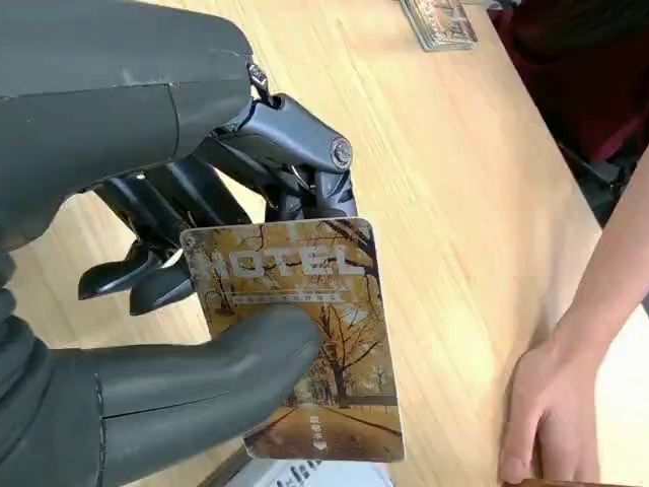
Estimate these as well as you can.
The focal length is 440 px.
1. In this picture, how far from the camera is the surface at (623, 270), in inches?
~13.2 inches
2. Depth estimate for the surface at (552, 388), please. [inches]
~11.8 inches
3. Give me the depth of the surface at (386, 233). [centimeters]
~28.6 centimeters
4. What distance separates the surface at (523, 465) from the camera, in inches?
~11.1 inches
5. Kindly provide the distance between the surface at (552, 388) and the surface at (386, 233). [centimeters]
~15.8 centimeters
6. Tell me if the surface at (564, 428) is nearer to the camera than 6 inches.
no
